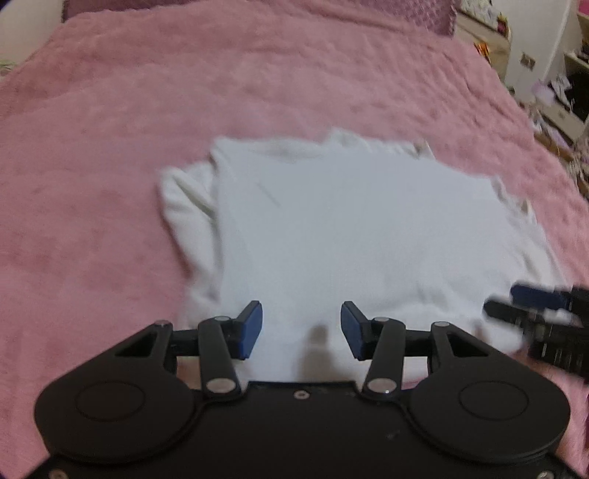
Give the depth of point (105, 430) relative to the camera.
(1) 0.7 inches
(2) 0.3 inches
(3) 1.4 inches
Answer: 3
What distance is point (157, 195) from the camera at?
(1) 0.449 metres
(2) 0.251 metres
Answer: 2
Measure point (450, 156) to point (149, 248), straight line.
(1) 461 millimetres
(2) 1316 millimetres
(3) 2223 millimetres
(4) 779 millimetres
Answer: 1
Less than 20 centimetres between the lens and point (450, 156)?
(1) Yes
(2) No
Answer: 2
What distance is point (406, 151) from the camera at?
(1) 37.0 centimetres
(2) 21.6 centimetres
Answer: 1
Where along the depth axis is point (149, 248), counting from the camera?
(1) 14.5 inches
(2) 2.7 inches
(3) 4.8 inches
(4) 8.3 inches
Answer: 4
